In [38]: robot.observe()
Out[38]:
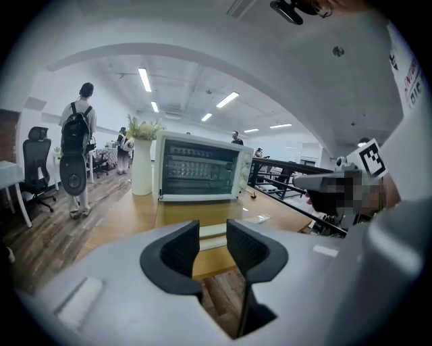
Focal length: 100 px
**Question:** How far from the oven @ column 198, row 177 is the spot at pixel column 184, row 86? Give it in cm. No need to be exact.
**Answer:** 443

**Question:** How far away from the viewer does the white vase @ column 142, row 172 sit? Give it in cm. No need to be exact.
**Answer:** 37

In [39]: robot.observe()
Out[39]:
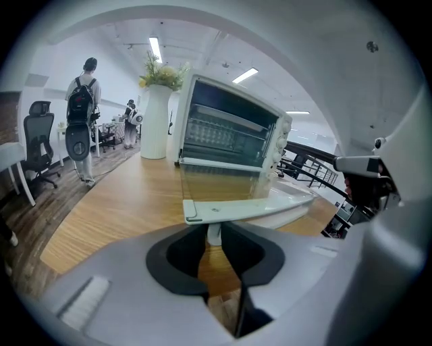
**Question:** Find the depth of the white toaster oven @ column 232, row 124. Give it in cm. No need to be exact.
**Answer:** 31

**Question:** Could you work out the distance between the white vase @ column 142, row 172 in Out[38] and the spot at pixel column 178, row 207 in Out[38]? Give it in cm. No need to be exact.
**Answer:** 21

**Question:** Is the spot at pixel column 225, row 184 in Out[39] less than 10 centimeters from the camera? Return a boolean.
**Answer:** false

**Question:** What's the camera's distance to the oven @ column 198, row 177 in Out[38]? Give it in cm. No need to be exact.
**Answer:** 44

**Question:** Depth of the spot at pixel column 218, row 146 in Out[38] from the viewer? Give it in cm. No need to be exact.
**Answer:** 40

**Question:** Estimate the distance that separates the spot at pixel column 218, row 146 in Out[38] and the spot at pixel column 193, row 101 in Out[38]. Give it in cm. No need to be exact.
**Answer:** 533

